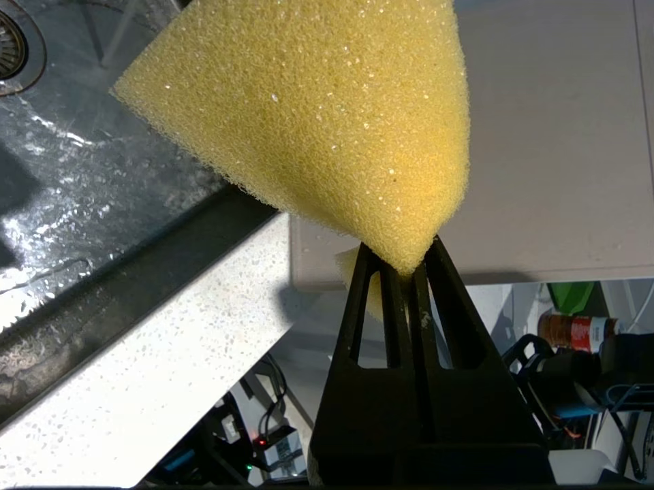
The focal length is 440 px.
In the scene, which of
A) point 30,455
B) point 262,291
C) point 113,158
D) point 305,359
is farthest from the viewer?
point 305,359

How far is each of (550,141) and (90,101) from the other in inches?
20.23

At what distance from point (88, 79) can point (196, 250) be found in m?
0.239

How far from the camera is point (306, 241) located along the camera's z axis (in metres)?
0.442

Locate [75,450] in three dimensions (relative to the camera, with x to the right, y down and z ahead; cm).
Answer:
(-17.8, 14.7, 32.7)

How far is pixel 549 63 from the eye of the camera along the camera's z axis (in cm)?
35.3

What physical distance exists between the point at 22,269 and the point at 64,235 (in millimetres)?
54

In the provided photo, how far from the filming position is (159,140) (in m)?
0.601

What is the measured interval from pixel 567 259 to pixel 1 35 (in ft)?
1.976

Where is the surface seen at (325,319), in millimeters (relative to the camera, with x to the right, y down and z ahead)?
(-1, 164, 970)

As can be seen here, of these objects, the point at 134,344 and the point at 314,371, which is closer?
the point at 134,344

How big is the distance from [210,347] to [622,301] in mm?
1083

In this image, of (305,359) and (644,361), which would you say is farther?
(305,359)

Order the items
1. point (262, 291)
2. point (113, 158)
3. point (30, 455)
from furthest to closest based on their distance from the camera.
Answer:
point (113, 158), point (262, 291), point (30, 455)

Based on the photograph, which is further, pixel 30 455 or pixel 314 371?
pixel 314 371

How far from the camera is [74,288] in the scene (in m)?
0.527

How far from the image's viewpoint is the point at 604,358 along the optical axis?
1.760 feet

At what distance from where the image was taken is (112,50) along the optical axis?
56.7 centimetres

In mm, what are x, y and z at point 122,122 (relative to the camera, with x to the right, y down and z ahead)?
(-253, -152, 575)

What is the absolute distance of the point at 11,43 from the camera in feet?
1.657

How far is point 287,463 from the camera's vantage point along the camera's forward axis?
1.076 metres

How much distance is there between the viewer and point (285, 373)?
4.070ft

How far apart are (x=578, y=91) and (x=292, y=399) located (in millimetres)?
1136
